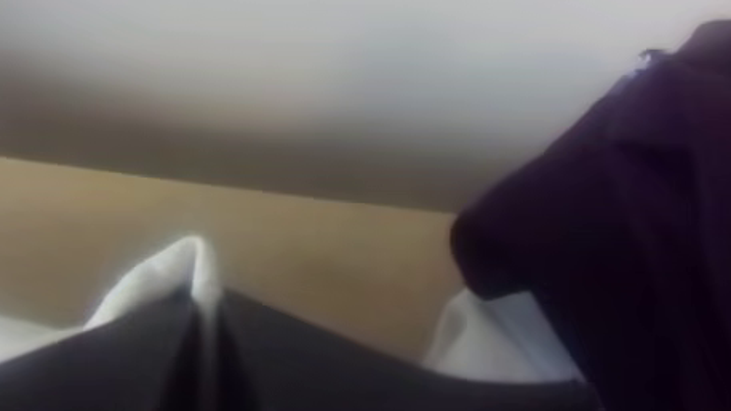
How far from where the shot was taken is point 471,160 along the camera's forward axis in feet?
1.521

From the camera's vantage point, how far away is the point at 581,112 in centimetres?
43.0

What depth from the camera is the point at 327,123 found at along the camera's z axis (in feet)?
1.448

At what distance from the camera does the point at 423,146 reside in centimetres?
45.5

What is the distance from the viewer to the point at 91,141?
45.3cm

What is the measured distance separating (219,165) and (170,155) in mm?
46

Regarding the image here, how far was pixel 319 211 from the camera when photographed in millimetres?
235

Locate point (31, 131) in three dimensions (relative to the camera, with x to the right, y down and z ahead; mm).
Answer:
(-312, -68, 446)

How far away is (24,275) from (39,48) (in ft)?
0.965

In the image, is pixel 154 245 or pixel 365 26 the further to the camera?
pixel 365 26

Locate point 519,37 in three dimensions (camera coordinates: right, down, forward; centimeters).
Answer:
(11.9, -11.9, 38.6)

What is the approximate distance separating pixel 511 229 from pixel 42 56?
425 mm

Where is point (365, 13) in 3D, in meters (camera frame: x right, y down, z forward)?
(0.004, -0.135, 0.376)

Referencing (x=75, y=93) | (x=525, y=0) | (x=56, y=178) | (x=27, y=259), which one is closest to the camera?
(x=27, y=259)

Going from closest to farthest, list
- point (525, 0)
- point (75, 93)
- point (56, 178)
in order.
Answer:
point (56, 178)
point (525, 0)
point (75, 93)

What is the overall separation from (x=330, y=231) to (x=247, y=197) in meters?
0.040

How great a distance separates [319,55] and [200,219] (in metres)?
0.217

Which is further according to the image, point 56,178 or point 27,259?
point 56,178

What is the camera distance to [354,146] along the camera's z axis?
0.455 meters

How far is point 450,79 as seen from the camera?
412 millimetres

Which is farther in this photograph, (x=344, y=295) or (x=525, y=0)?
(x=525, y=0)

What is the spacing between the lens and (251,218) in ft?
0.744

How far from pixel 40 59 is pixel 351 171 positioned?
11.25 inches
